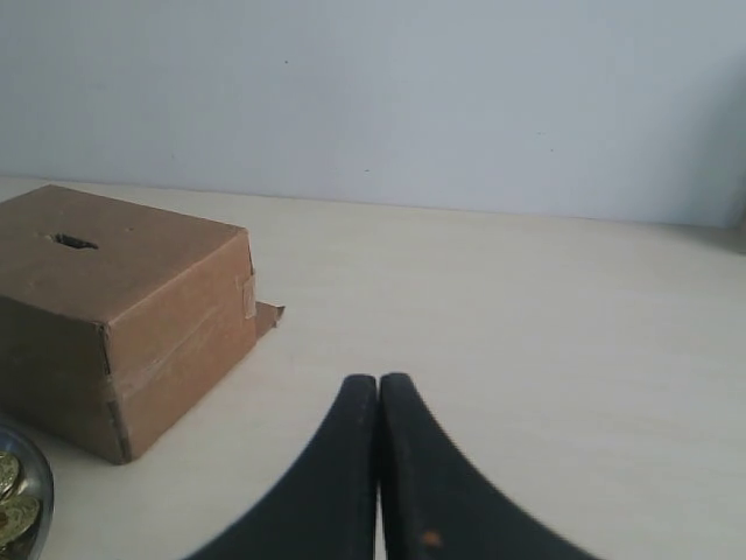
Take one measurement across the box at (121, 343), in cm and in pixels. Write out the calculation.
Actual size: about 17.3 cm
Endpoints: (97, 454), (152, 208)
Size in pixels = sqrt((152 - 97)^2 + (454 - 208)^2) = 252 px
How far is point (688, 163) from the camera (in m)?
0.622
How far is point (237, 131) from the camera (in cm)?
68.2
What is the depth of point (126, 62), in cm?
65.8
